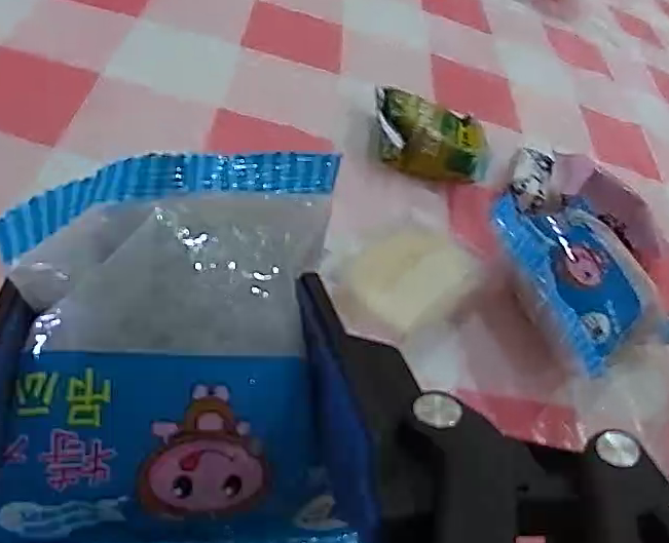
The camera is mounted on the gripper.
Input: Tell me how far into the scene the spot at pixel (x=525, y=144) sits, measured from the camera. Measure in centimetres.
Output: roughly 33.6 cm
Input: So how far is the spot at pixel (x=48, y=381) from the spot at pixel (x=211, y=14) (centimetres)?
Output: roughly 27.7 cm
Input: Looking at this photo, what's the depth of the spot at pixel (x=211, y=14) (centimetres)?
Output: roughly 32.1 cm
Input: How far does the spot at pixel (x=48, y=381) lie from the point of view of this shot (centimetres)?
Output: roughly 9.5 cm
